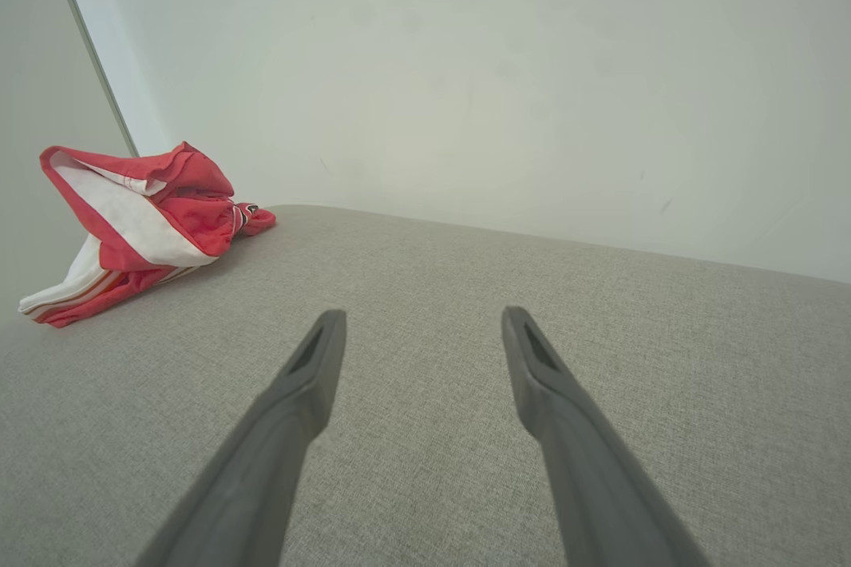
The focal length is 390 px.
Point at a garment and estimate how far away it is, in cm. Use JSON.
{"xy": [138, 224], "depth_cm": 34.3}
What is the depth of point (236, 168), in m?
0.91
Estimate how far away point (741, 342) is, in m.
0.23
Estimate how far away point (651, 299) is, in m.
0.28
